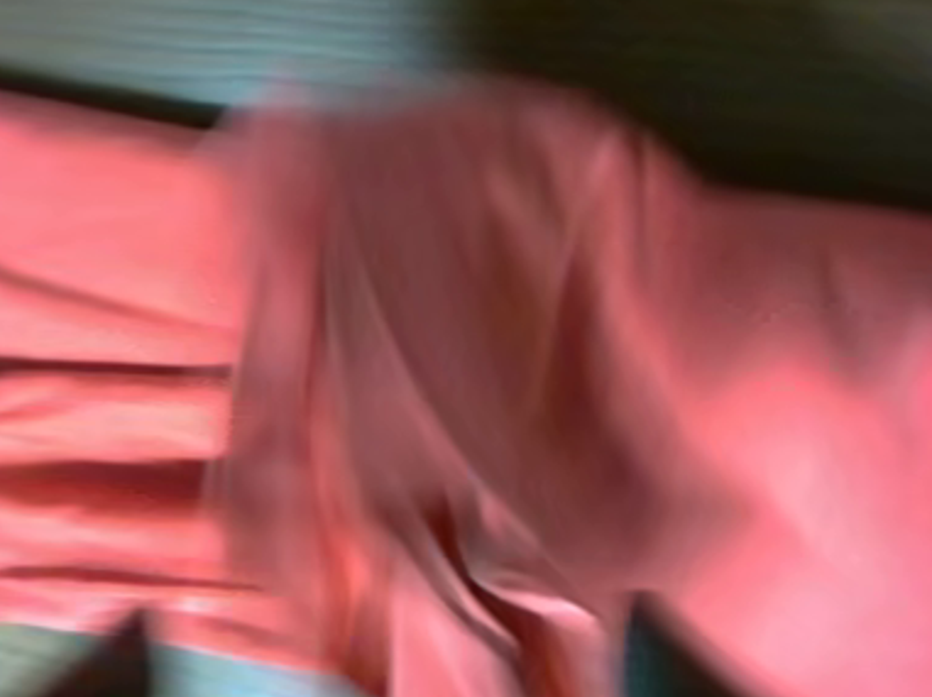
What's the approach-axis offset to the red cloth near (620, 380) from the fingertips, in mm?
89 millimetres

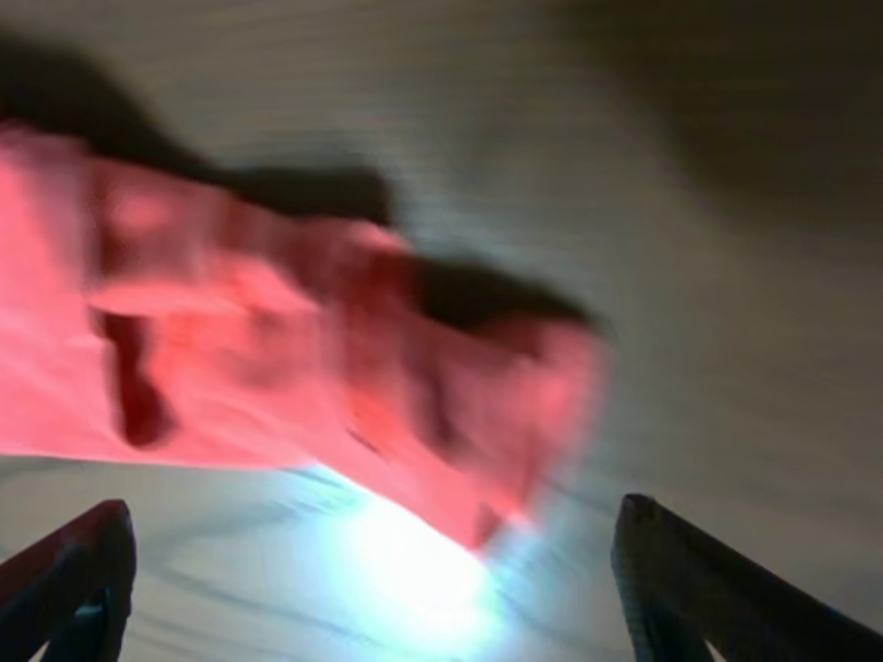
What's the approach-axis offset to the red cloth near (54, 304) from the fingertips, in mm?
108 millimetres

